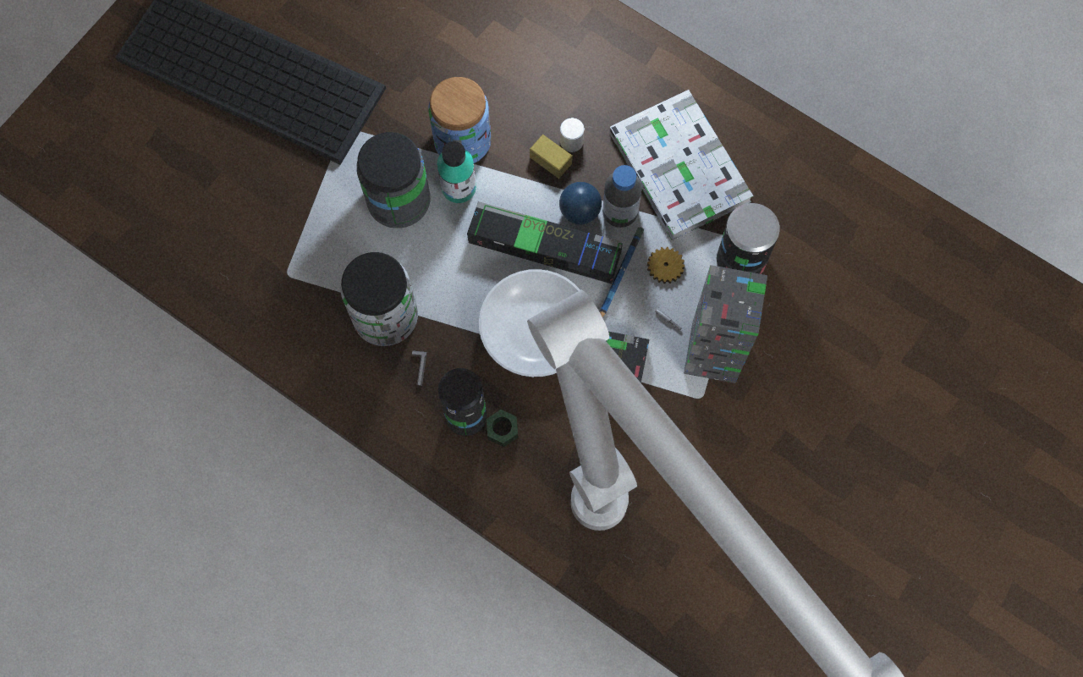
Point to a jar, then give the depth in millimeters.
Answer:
(393, 179), 1727 millimeters

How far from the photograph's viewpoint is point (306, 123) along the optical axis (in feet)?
6.149

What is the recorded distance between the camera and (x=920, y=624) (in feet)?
5.512

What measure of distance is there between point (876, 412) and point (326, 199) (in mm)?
781

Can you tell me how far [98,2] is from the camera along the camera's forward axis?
2.776 metres

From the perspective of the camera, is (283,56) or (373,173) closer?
(373,173)

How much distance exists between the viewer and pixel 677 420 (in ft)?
5.778

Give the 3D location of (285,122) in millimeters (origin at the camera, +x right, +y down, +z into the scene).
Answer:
(-350, -295, 1875)

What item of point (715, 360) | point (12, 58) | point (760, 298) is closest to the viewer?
point (760, 298)

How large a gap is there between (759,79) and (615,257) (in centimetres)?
106.4

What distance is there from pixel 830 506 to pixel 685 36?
4.289ft

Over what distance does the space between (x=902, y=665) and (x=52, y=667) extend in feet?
4.839

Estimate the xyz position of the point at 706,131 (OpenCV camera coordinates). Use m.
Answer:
(0.223, -0.281, 1.863)

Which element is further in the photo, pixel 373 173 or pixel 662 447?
pixel 373 173

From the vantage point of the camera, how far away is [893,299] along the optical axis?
5.938 feet

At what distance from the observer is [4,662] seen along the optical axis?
2.376 m

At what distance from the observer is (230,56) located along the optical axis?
1907 millimetres

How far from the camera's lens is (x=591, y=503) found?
156.8cm
